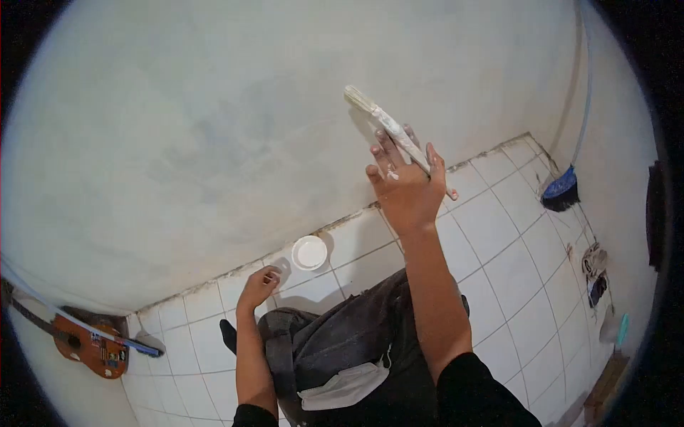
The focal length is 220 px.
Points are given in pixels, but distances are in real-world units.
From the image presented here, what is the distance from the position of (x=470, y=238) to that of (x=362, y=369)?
478mm

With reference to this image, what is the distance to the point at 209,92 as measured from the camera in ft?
0.873

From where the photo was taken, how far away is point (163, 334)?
0.614m

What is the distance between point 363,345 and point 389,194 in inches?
11.68

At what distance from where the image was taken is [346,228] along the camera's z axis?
0.663 meters

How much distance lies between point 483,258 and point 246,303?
2.143ft

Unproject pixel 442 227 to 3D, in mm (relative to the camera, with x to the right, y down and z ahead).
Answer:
(343, 34, 607)

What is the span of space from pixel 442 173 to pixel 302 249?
0.396 metres

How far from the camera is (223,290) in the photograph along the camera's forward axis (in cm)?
66.0

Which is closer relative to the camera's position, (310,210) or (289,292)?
(310,210)

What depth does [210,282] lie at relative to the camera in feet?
2.242

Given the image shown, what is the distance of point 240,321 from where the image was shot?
42.2 centimetres

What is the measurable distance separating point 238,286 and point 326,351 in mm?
422

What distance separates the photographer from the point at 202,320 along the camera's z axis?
622 millimetres

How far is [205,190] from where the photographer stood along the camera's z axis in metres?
0.343

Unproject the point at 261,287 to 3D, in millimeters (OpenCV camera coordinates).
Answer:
(-165, 172, 490)

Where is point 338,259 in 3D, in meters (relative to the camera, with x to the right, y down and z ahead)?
(0.025, 0.126, 0.627)

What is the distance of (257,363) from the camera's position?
352 mm

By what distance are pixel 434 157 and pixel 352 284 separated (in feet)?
1.462
